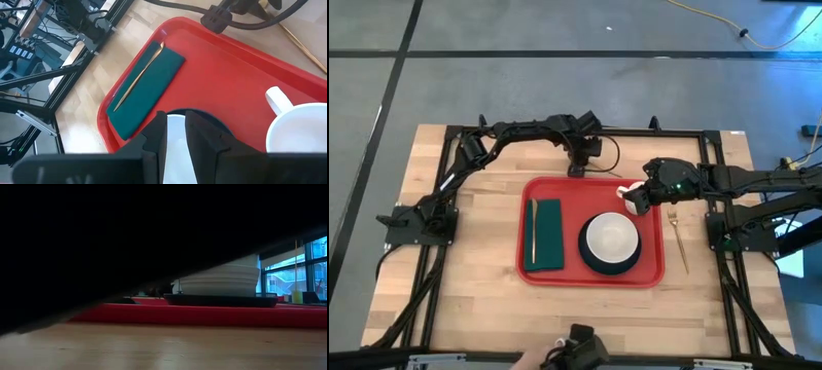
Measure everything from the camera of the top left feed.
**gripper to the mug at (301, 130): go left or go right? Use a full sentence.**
Relative to my fingers, the mug at (301, 130) is on my right.

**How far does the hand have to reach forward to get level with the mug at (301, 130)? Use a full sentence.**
The axial distance from the jaws to the mug at (301, 130) is 0.052 meters.

